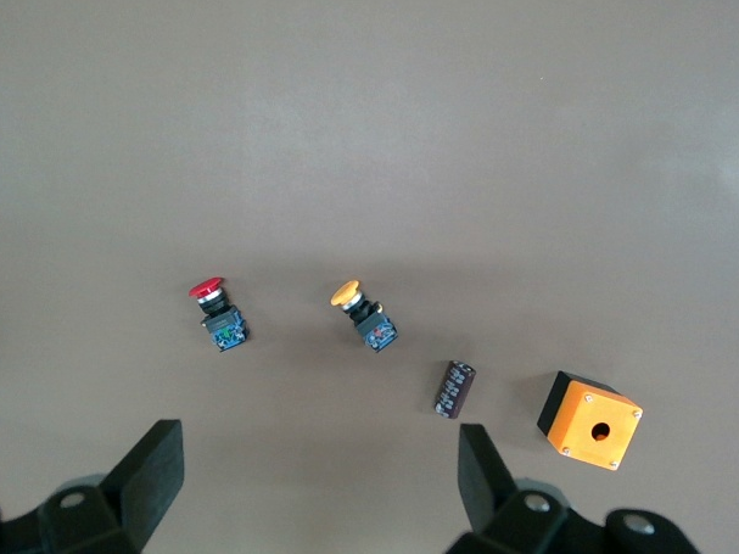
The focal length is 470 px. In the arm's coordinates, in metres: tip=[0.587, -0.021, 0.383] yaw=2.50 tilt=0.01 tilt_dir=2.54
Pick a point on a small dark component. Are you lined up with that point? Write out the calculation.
Small dark component: at (457, 382)
Going straight down, the gripper lands at: (338, 277)
Gap right in the image ≈ 0.135 m
Gap up in the image ≈ -0.122 m
Image right, in the arm's axes = (cos(yaw), sin(yaw)) = (cos(2.50), sin(2.50)) = (-0.801, 0.598)
Image up, in the arm's axes = (-sin(yaw), cos(yaw)) = (-0.598, -0.801)
Move = gap right × image right + gap up × image up = 0.135 × (-0.801, 0.598) + (-0.122) × (-0.598, -0.801) = (-0.035, 0.178) m
Target = tip + move = (0.587, -0.021) + (-0.035, 0.178) = (0.552, 0.157) m
Length of the move = √((-0.035)² + 0.178²) = 0.181 m
Lined up (within 0.02 m)? 0.181 ≥ 0.02, so no
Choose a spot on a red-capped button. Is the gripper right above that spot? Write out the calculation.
Red-capped button: at (208, 286)
Going straight down, the gripper lands at: (338, 277)
Gap right in the image ≈ -0.142 m
Gap up in the image ≈ -0.004 m
Image right, in the arm's axes = (cos(yaw), sin(yaw)) = (cos(2.50), sin(2.50)) = (-0.801, 0.598)
Image up, in the arm's axes = (-sin(yaw), cos(yaw)) = (-0.598, -0.801)
Move = gap right × image right + gap up × image up = -0.142 × (-0.801, 0.598) + (-0.004) × (-0.598, -0.801) = (0.116, -0.082) m
Target = tip + move = (0.587, -0.021) + (0.116, -0.082) = (0.703, -0.103) m
Length of the move = √(0.116² + (-0.082)²) = 0.142 m
Lined up (within 0.02 m)? 0.142 ≥ 0.02, so no
